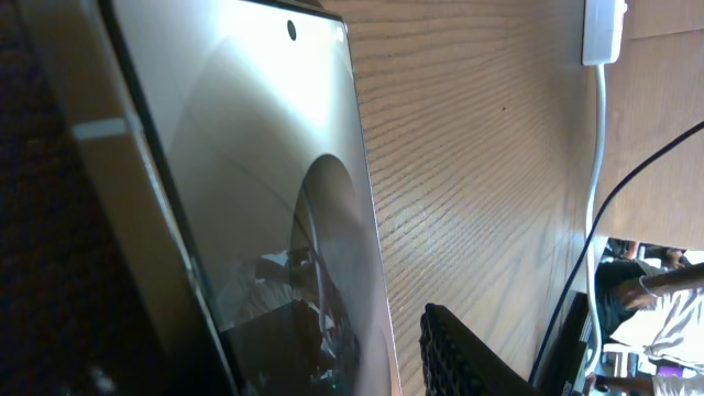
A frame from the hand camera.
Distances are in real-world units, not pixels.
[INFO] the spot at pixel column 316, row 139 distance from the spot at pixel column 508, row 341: 264 mm
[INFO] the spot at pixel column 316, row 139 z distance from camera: 86 mm
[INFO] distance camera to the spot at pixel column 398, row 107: 129 mm
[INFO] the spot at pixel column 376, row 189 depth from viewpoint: 125 mm
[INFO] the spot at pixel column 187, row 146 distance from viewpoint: 62 mm
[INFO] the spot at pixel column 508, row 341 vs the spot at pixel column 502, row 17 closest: the spot at pixel column 502, row 17
